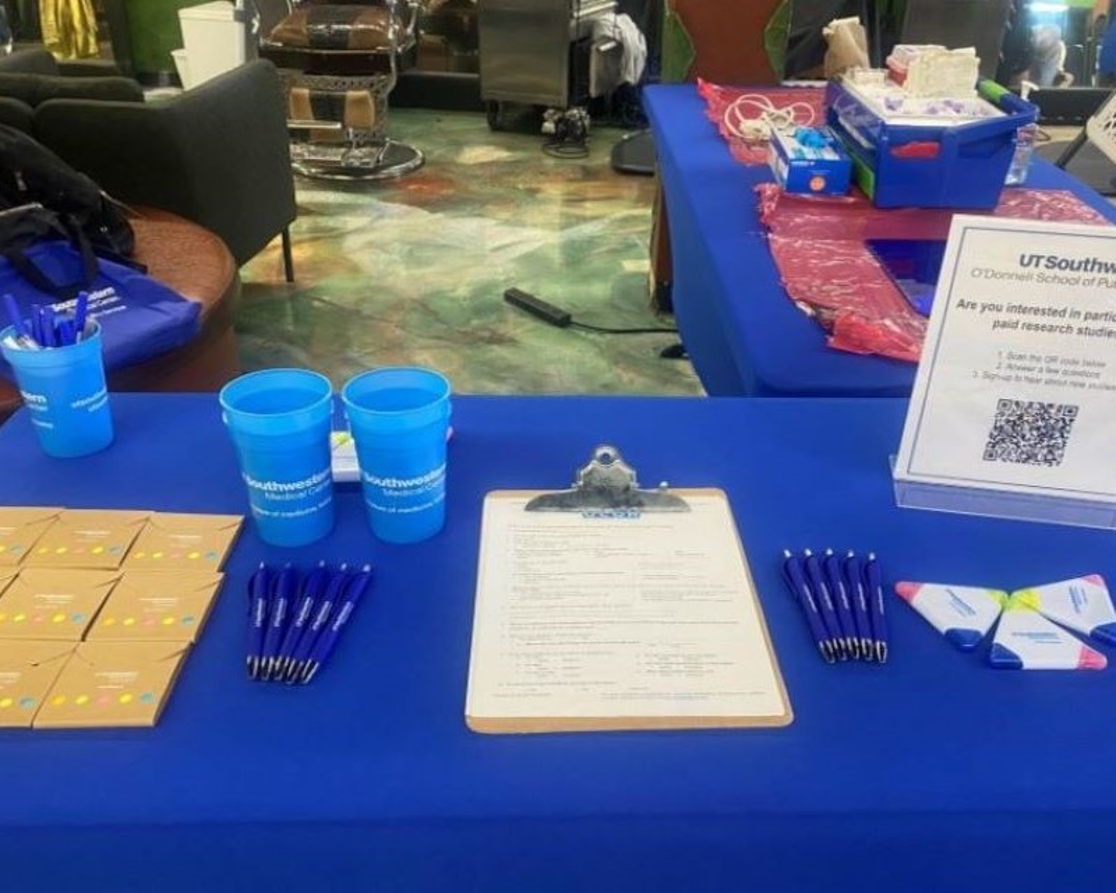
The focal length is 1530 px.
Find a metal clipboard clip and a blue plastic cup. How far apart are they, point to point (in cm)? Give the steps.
Metal clipboard clip: at (608, 490), depth ≈ 127.9 cm
Blue plastic cup: at (283, 451), depth ≈ 116.8 cm
Gap across the image ≈ 25.3 cm
Depth gap = 127.9 - 116.8 = 11.1 cm
Total distance = √(gap across the image² + depth gap²) = √(25.3² + 11.1²) = 27.6 cm
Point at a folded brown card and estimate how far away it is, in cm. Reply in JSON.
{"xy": [112, 685], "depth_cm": 108.3}
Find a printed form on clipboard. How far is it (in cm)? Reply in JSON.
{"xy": [618, 613], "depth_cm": 115.5}
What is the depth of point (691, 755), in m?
1.051
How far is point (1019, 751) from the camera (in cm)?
105.7
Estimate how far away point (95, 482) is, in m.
1.301
